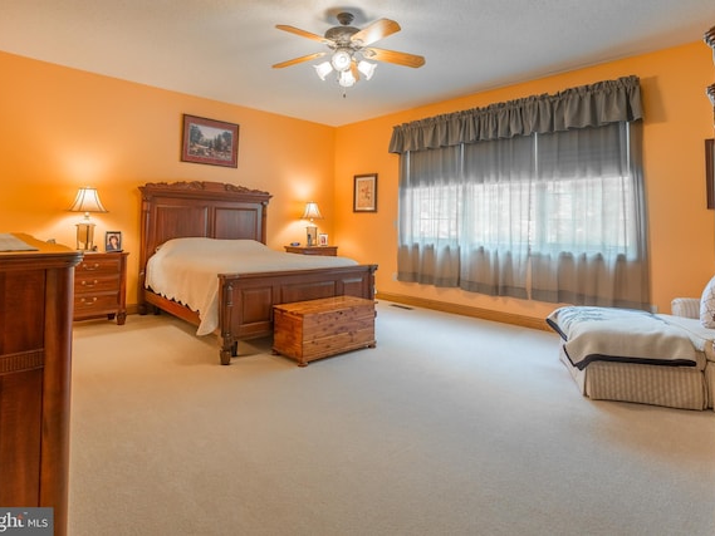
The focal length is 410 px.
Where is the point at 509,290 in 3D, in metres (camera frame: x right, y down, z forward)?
(1.71, 0.25, 4.60)

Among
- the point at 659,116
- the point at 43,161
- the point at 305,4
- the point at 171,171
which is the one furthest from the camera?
the point at 171,171

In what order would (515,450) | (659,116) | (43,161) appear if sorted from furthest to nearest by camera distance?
(43,161), (659,116), (515,450)

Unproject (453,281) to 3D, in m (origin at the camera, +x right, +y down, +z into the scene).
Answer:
(1.20, 0.17, 5.17)

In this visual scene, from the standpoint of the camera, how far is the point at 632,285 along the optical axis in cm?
379

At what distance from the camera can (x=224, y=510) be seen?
155 centimetres

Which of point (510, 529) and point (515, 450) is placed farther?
point (515, 450)

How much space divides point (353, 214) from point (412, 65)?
340 cm

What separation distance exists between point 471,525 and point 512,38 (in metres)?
3.64

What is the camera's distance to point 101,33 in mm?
3626

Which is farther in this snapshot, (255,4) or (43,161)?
(43,161)

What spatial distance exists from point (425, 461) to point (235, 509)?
830mm

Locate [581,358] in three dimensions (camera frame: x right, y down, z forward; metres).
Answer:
(1.41, 0.57, 2.57)

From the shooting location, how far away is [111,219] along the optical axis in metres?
4.76

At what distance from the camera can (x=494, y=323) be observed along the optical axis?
4702 mm

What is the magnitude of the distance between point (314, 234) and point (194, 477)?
490 cm

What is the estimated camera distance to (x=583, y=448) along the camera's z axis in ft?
6.51

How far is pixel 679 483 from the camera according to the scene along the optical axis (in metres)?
1.69

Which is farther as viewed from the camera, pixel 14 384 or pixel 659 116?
pixel 659 116

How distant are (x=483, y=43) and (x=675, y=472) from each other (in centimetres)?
342

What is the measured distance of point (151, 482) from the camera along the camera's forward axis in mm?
1717

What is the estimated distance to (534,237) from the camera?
440cm

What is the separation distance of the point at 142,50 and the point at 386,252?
3.74 metres
